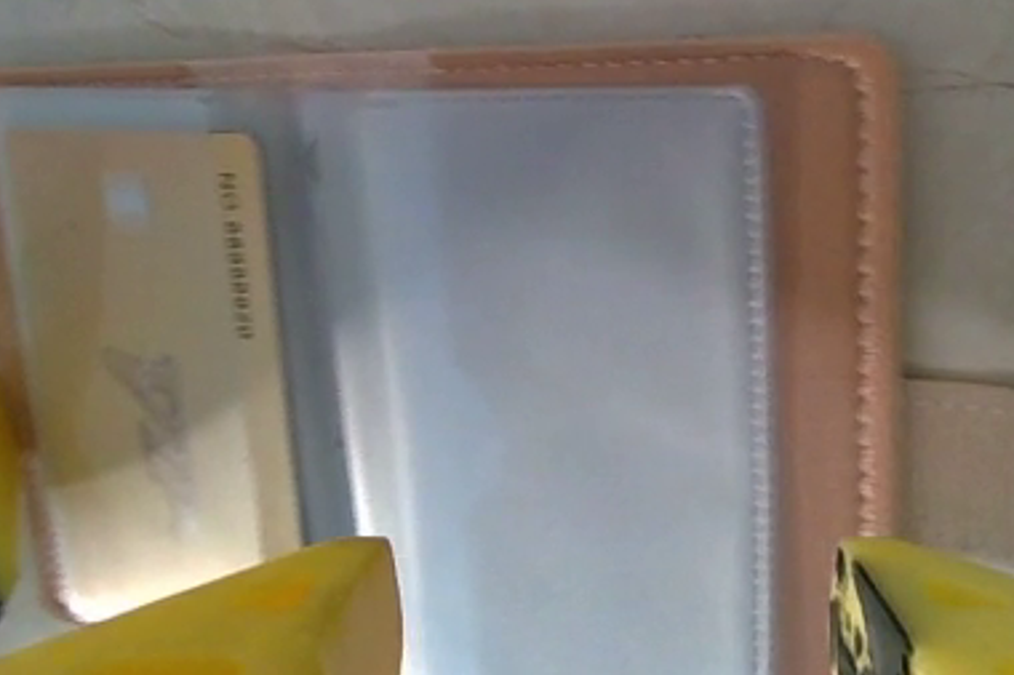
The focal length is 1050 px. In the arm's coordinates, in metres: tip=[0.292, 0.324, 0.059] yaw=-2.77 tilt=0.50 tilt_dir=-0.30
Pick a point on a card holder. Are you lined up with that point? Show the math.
Card holder: pixel (556, 409)
Where the gripper would land: (749, 421)
Error right in the image ~ -0.028 m
Error up in the image ~ -0.002 m
Image right, in the arm's axes = (cos(yaw), sin(yaw)) = (cos(-2.77), sin(-2.77)) = (-0.932, -0.363)
Image up, in the arm's axes = (-sin(yaw), cos(yaw)) = (0.363, -0.932)
Move = error right * image right + error up * image up = -0.028 * (-0.932, -0.363) + (-0.002) * (0.363, -0.932) = (0.025, 0.012) m
Goal = tip + move = (0.292, 0.324) + (0.025, 0.012) = (0.317, 0.336) m
Length of the move = sqrt(0.025**2 + 0.012**2) = 0.028 m
Lined up (within 0.02 m)? 0.028 >= 0.02, so no
